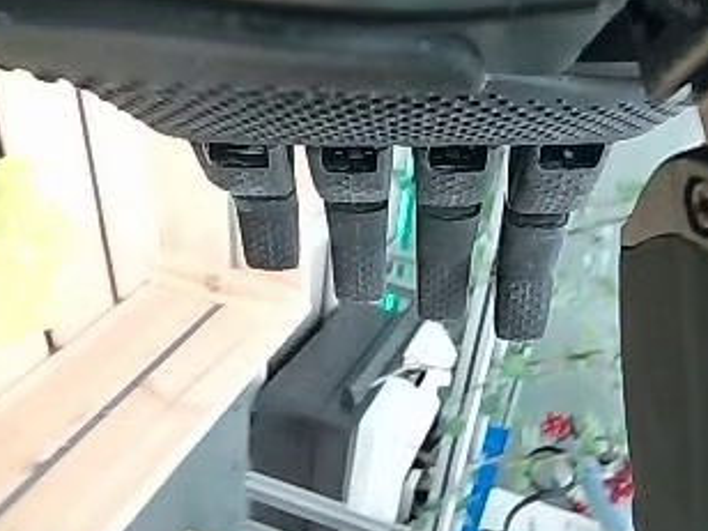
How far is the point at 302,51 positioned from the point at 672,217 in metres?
0.048

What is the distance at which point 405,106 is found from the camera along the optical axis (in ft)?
0.289

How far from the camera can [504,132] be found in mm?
92

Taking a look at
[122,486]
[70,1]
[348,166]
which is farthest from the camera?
[122,486]

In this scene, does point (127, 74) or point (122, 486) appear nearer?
point (127, 74)

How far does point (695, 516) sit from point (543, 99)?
0.057m

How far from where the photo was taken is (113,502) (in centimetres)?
34.0

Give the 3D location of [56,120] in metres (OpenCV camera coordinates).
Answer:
(-0.161, -0.077, 0.405)

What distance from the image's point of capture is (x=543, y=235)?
14.9 cm

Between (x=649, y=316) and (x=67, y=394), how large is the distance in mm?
376

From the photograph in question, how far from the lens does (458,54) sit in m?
0.063

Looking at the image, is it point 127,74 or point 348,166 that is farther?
point 348,166

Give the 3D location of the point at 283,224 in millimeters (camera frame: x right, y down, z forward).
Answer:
(-16, -9, 170)

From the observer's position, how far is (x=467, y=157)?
0.119m

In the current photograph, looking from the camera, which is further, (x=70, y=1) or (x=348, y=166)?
(x=348, y=166)

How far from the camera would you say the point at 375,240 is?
171mm

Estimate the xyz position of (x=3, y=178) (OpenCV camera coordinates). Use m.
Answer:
(-0.153, -0.037, 0.325)

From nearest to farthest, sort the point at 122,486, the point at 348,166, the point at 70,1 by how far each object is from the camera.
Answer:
the point at 70,1, the point at 348,166, the point at 122,486

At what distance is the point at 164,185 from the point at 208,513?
424 mm

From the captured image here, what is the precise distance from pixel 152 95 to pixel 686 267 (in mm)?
64

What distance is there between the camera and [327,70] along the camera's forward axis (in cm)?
6.5

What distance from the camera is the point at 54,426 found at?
1.248 ft
